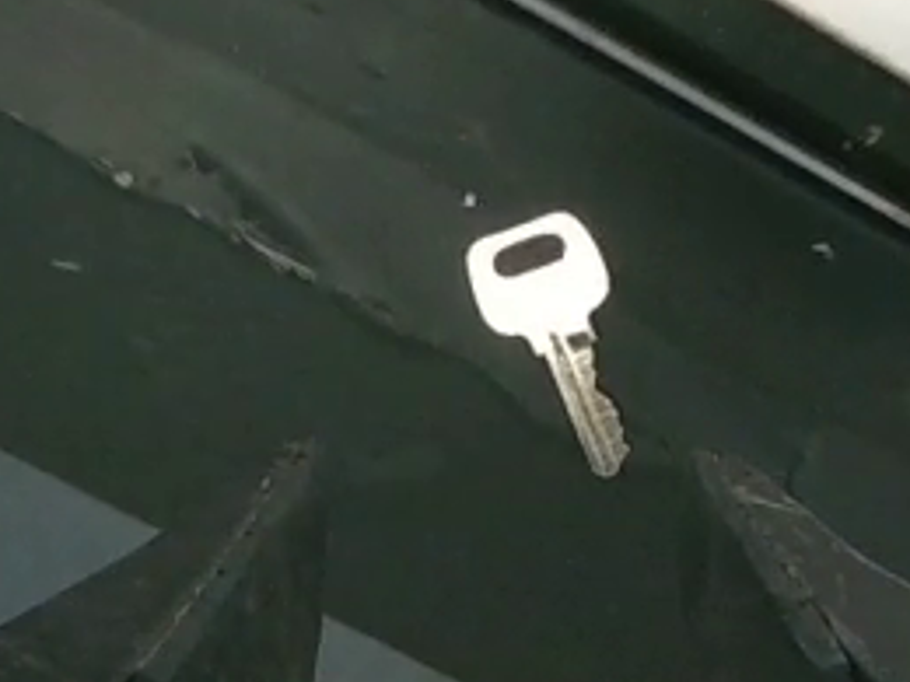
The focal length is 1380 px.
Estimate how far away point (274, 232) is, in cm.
26.0
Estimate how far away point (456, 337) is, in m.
0.265
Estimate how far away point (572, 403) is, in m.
0.266
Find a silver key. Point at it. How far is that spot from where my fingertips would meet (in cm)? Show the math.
Where the fingertips would meet: pixel (501, 477), depth ≈ 14.9 cm
Silver key: pixel (540, 274), depth ≈ 25.8 cm
Forward = object depth − fingertip depth = 25.8 − 14.9 = 10.9 cm
Right of the fingertips ≈ 0.5 cm
Down from the fingertips ≈ -2.4 cm
Total distance = √(forward² + right² + down²) = √(10.9² + 0.5² + (-2.4)²) = 11.2 cm
